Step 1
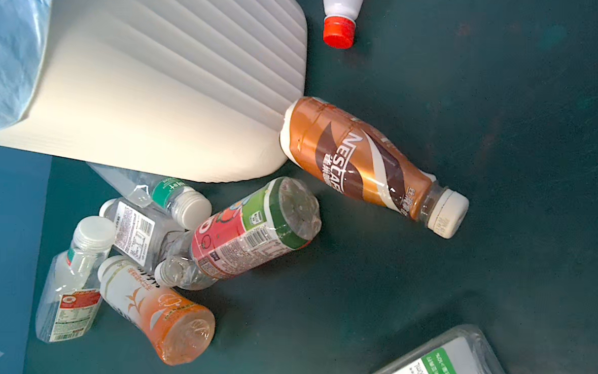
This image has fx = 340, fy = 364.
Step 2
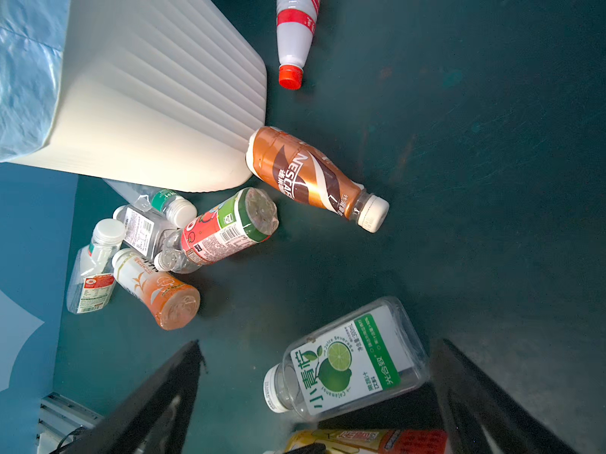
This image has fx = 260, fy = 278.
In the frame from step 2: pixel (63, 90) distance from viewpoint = 17.0 centimeters
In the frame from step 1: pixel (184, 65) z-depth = 26.1 centimeters
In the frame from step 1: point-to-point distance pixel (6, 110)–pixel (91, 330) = 46.2 centimeters
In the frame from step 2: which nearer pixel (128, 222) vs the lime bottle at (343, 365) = The lime bottle at (343, 365)
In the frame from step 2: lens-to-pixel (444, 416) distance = 8.9 centimeters
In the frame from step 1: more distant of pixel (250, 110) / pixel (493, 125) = Pixel (250, 110)
